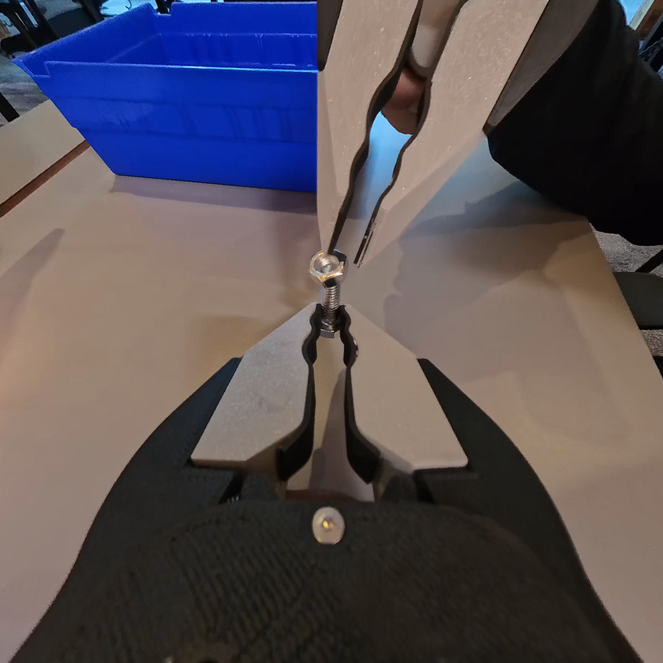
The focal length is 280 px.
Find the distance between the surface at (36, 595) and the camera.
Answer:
131 mm
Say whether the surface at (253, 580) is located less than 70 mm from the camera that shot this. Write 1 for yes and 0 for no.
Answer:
1
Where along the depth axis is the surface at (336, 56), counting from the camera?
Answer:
98 mm
